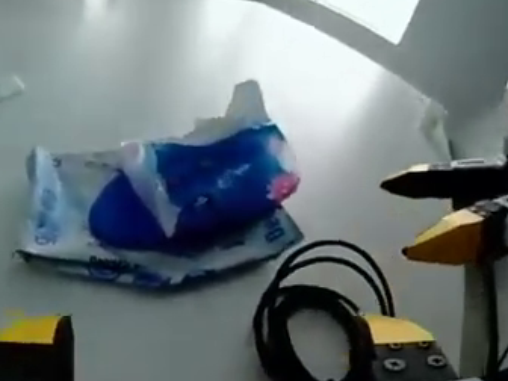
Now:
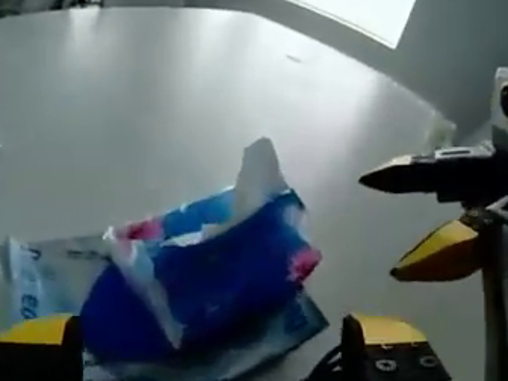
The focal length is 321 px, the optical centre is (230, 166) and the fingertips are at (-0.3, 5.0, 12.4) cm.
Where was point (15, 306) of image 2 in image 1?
[36, 198]
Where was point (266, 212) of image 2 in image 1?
[250, 136]
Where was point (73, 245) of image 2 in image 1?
[89, 158]
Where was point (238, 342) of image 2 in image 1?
[222, 242]
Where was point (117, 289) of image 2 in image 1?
[123, 191]
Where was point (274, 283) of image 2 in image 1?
[255, 198]
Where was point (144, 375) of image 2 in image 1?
[139, 260]
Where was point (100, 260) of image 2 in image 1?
[111, 171]
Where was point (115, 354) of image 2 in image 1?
[117, 240]
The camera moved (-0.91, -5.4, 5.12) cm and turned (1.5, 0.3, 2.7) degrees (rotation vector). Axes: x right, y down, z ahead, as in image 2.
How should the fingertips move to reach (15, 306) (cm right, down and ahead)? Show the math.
Match in image 1: (36, 198)
Lens distortion: too large to triangulate
Depth by eye ≈ 16.7 cm
Right of the camera ≈ -14.6 cm
Down from the camera ≈ 9.5 cm
Offset = (right, down, depth) − fingertips = (-14.6, 9.5, 16.7) − (-0.3, 5.0, 12.4) = (-14.3, 4.5, 4.3) cm
Between the fingers? no
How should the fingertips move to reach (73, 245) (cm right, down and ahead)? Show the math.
Match in image 1: (89, 158)
Lens distortion: too large to triangulate
Depth by eye ≈ 21.9 cm
Right of the camera ≈ -12.0 cm
Down from the camera ≈ 6.0 cm
Offset = (right, down, depth) − fingertips = (-12.0, 6.0, 21.9) − (-0.3, 5.0, 12.4) = (-11.7, 1.0, 9.5) cm
Between the fingers? no
